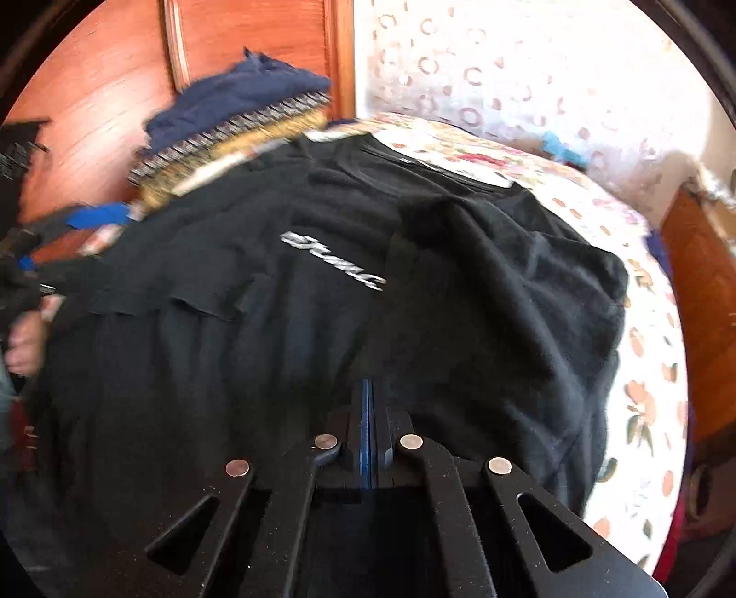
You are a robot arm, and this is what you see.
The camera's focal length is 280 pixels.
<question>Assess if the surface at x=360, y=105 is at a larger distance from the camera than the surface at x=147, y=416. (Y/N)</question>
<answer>Y.</answer>
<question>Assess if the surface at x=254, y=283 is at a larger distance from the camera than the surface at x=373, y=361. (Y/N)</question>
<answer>Y.</answer>
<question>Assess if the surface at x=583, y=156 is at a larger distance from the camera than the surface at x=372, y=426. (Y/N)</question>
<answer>Y.</answer>
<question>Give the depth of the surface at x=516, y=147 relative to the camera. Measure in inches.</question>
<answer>55.7 inches.</answer>
